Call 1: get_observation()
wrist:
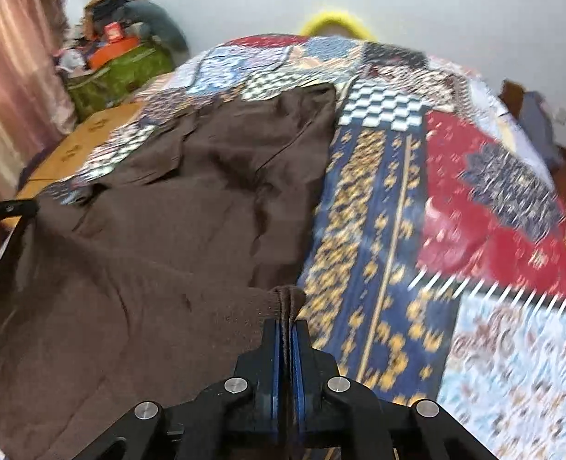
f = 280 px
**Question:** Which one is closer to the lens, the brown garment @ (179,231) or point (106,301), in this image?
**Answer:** Point (106,301)

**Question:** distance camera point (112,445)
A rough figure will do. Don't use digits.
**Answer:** Four centimetres

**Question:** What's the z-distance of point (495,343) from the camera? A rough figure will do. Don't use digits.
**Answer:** Twelve centimetres

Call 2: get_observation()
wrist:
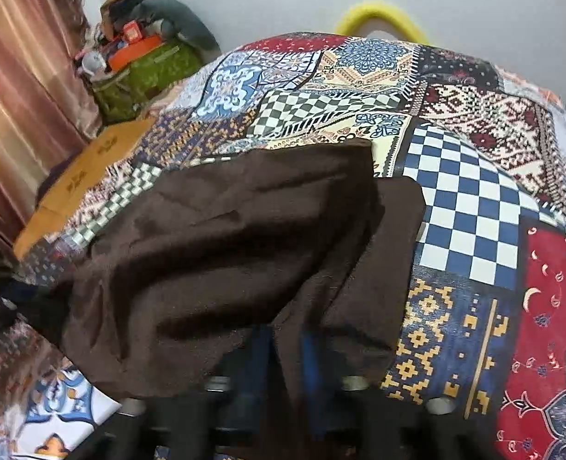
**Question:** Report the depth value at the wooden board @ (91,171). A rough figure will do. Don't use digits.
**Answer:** Sixty centimetres

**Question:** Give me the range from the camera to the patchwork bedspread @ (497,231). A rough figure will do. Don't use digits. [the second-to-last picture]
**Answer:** Fifteen centimetres

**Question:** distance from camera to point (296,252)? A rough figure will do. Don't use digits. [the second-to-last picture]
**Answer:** Eighteen centimetres

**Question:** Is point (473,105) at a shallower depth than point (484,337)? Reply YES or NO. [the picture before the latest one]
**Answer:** NO

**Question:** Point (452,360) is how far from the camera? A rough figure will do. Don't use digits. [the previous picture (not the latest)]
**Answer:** Twelve centimetres

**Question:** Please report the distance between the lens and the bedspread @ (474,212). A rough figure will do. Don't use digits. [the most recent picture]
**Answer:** Fifteen centimetres

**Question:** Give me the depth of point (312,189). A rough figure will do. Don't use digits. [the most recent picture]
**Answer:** Fifteen centimetres

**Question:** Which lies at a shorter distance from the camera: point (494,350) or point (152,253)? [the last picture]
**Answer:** Point (494,350)

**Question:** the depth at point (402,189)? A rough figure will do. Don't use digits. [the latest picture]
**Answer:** Seventeen centimetres

